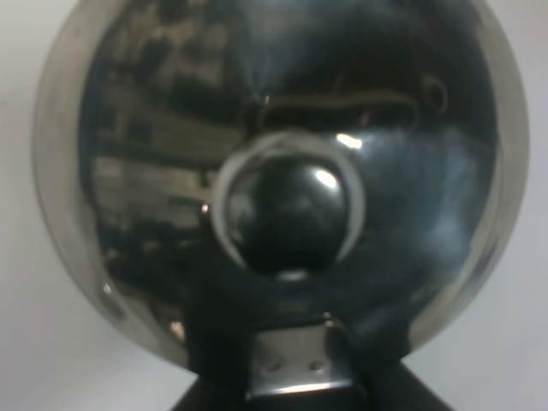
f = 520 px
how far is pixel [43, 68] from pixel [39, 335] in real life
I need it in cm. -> 10.1
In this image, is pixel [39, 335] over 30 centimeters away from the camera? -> no
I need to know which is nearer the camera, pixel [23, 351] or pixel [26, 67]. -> pixel [26, 67]
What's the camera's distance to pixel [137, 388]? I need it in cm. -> 26.4
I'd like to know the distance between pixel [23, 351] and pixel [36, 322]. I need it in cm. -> 1.2
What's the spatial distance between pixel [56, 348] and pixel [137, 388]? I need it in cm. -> 6.4
